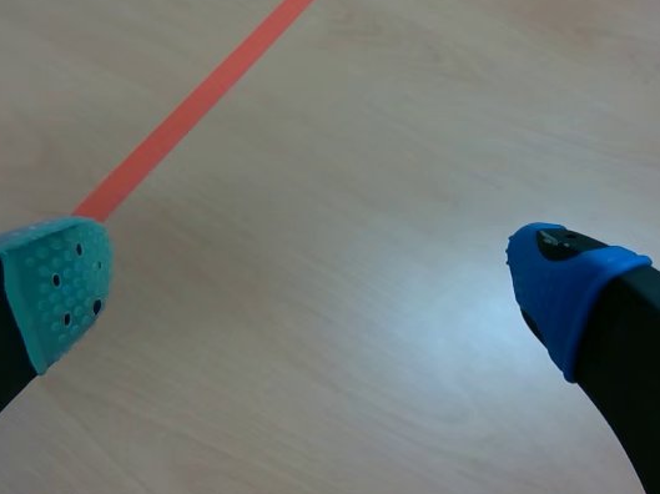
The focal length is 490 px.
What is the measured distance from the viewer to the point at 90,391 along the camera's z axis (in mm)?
271

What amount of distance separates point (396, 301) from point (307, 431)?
0.295 ft

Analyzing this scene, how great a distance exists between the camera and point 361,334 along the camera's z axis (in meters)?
0.289

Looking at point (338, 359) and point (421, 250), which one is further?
point (421, 250)

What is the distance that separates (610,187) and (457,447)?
8.44 inches

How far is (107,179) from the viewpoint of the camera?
0.328 metres

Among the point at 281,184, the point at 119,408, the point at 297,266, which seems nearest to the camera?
the point at 119,408

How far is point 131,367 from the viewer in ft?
0.909

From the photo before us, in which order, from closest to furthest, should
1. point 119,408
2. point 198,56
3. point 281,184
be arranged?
point 119,408 < point 281,184 < point 198,56

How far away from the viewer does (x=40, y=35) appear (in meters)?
0.381

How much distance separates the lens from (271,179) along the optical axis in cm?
33.3

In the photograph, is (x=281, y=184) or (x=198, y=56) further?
(x=198, y=56)

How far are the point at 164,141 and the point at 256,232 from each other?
9.8 centimetres

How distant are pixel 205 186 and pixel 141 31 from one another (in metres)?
0.159

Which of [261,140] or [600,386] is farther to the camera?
[261,140]

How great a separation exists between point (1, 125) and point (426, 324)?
318 mm

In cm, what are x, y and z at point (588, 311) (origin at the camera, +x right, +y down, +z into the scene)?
(4.8, 1.2, 8.9)

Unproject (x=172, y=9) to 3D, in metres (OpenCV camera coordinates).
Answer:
(-0.130, -0.197, 0.401)

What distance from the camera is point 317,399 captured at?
0.895ft

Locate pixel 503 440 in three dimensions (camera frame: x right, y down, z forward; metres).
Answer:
(0.095, 0.106, 0.265)

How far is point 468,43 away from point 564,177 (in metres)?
0.143

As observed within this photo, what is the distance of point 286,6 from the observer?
0.406 metres

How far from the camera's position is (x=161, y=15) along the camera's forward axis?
0.397 metres
